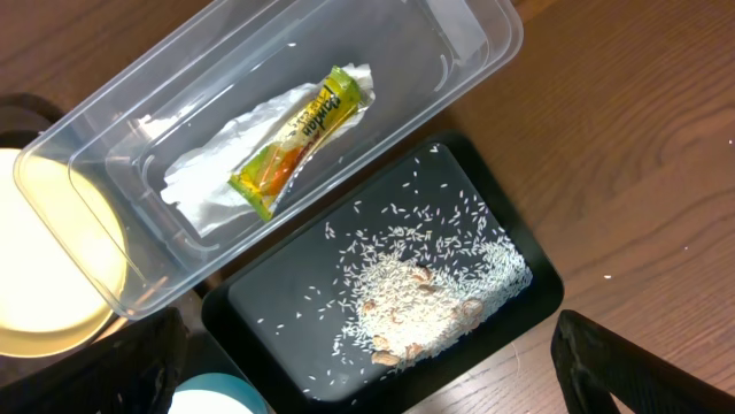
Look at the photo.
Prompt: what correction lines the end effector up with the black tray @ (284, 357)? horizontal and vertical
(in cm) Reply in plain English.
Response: Relative to where the gripper currently aims, the black tray @ (284, 357) lies 7.9 centimetres to the left and 21.2 centimetres down.

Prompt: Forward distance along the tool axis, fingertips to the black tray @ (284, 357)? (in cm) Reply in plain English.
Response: In the pointing direction, the distance still to close between the jaws and the black tray @ (284, 357) is 19.5 centimetres.

